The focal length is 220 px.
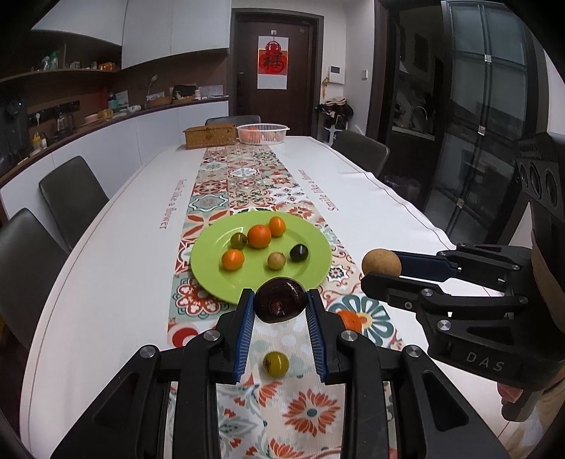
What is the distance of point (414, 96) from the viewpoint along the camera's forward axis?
1.977 m

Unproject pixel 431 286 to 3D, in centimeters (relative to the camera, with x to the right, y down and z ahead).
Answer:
(8.5, 2.6, 9.8)

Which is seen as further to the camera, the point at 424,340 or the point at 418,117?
the point at 418,117

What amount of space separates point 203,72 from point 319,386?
2.367m

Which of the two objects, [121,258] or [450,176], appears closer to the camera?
[121,258]

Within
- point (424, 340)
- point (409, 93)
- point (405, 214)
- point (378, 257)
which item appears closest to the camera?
point (378, 257)

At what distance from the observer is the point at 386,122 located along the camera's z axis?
1627 millimetres

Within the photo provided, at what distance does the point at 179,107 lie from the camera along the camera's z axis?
1.504 metres

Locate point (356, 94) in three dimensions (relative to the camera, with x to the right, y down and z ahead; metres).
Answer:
(0.771, -1.457, 1.727)

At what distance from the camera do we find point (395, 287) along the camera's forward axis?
114mm

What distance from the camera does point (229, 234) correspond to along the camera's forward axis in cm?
37.5

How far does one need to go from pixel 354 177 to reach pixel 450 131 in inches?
41.97

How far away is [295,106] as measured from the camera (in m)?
2.139

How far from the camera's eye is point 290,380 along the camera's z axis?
7.69 inches

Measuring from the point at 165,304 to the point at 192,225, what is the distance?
19.4 centimetres

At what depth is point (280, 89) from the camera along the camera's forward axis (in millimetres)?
1989

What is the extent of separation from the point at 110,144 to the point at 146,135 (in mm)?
559

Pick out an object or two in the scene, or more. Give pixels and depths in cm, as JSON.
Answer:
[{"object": "green plate", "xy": [212, 279], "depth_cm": 28.6}, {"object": "dark purple fruit", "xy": [280, 299], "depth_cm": 10.9}, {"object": "white basket", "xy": [262, 133], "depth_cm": 91.6}, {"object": "wicker box", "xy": [210, 136], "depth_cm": 92.3}, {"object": "white cloth", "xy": [106, 282], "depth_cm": 27.7}, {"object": "green-yellow fruit", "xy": [275, 364], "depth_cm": 19.0}]
